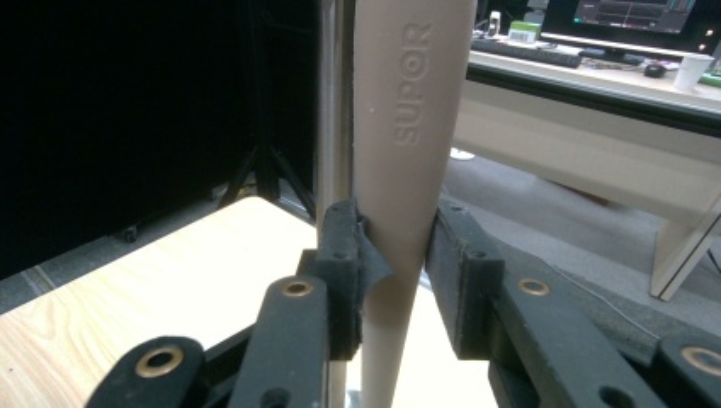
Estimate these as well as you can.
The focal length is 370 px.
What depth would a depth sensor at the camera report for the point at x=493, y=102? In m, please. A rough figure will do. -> 1.6 metres
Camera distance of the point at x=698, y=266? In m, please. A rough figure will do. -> 1.8 metres
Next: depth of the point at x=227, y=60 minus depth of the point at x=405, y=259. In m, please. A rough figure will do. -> 1.3 metres
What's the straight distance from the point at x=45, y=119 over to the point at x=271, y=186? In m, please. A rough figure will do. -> 0.9 metres
